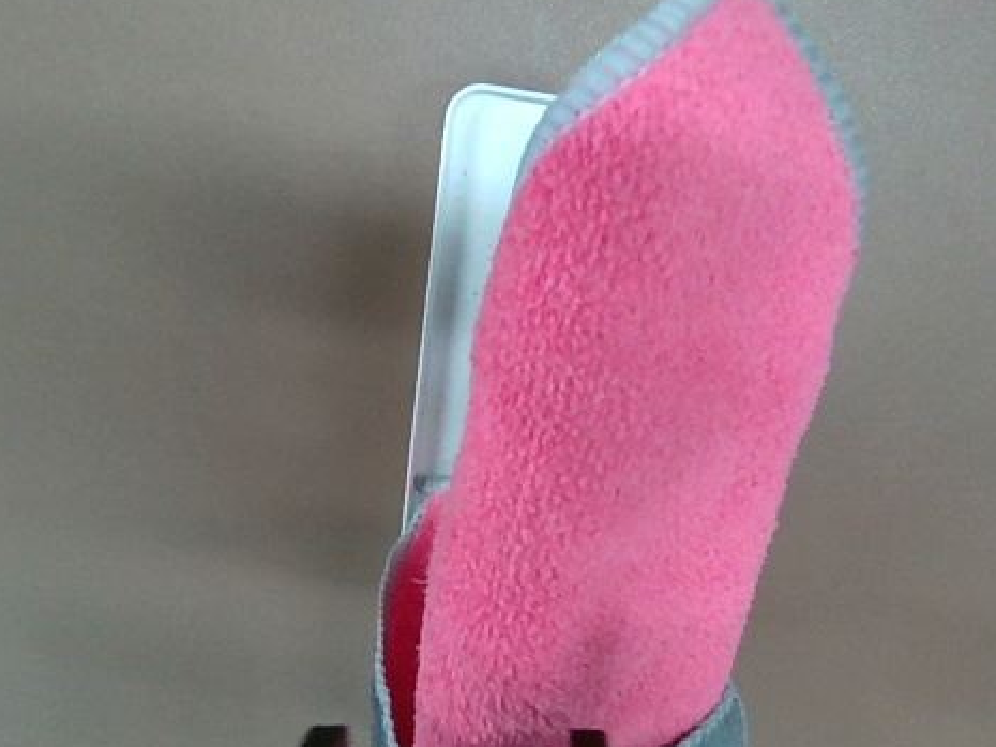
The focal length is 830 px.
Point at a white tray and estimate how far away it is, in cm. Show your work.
Pixel: (489, 118)
Endpoints: (411, 433), (503, 88)
Span in pixels = √((503 − 411)² + (433 − 88)²) = 357 px
Real span ≈ 10.8 cm
Depth = focal length × real span / span in pixels = 830 × 10.8 / 357 = 25.1 cm
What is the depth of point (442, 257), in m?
0.25
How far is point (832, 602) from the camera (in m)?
0.29
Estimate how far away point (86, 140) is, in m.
0.24
